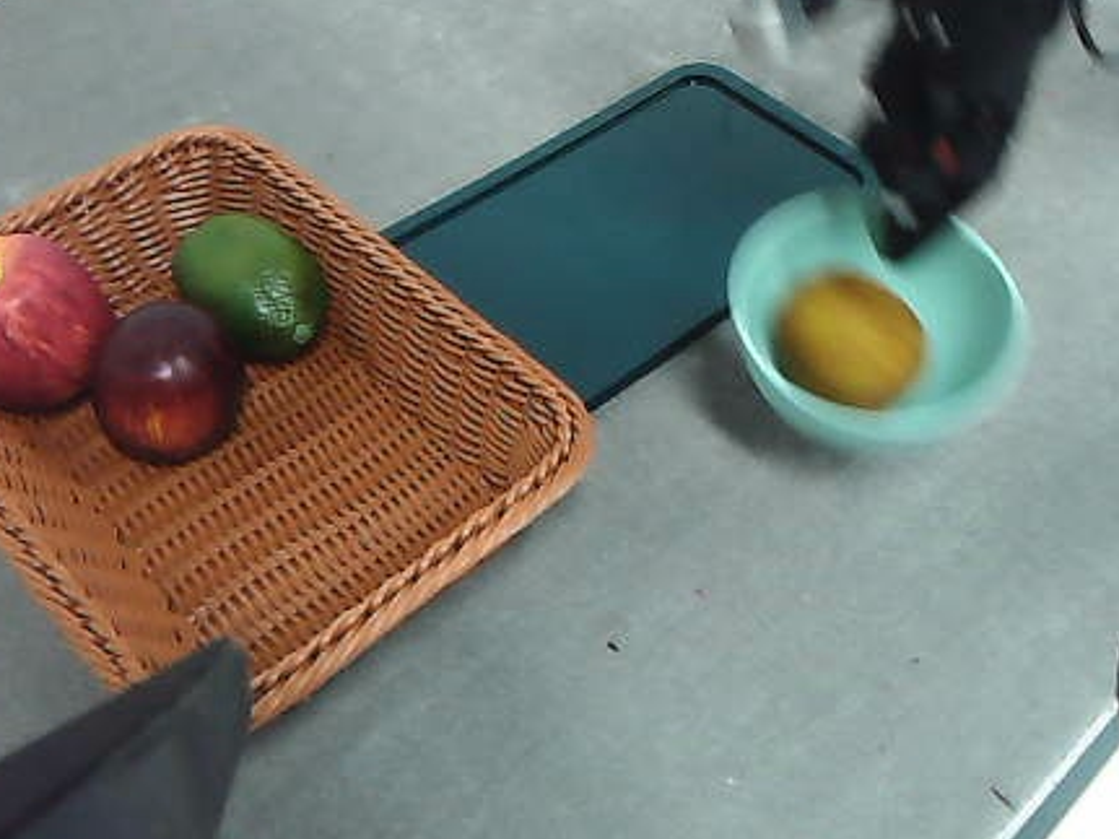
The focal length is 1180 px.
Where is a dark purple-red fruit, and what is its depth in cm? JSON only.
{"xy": [167, 385], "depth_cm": 48.4}
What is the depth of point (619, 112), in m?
0.70
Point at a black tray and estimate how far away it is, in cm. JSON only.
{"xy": [619, 224], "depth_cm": 63.9}
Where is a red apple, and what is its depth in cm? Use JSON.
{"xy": [11, 320], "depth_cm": 48.8}
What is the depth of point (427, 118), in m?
0.70
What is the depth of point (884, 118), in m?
0.50
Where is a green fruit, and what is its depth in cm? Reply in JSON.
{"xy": [250, 284], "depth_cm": 52.3}
